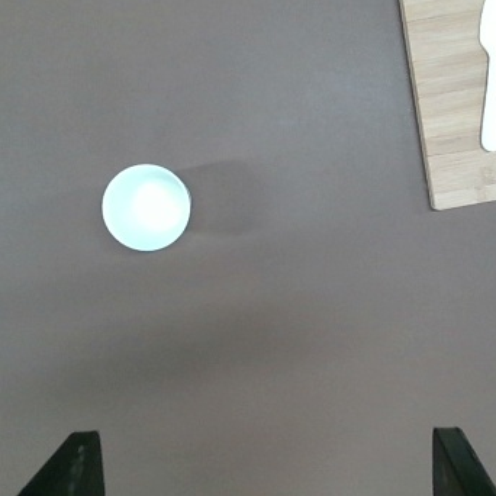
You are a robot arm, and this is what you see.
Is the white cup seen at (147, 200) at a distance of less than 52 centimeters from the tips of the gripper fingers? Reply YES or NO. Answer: YES
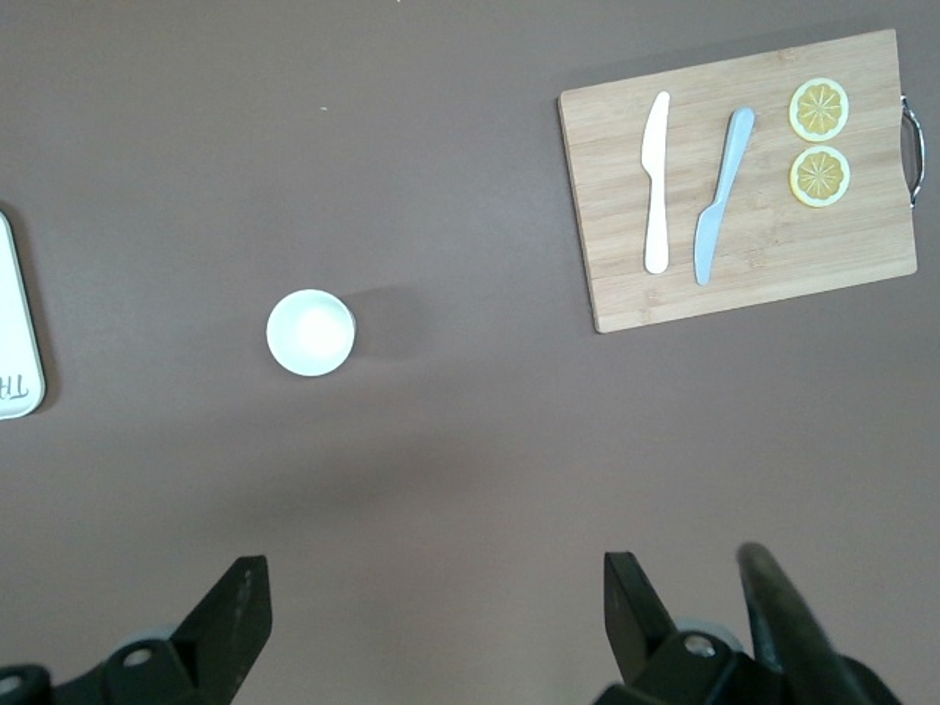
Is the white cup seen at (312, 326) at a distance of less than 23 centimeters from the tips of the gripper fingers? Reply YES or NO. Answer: NO
